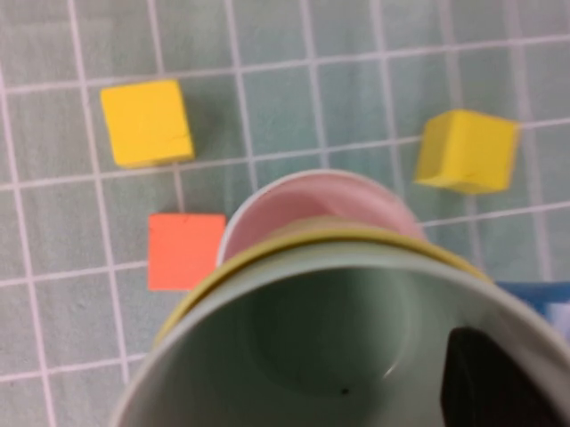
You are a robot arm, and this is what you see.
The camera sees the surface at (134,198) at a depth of 28.4 cm.
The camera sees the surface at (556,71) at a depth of 32.3 cm.
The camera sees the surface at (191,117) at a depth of 28.9 cm.
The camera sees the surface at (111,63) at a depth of 28.3 cm.
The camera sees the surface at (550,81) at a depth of 32.3 cm.
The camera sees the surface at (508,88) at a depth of 31.8 cm.
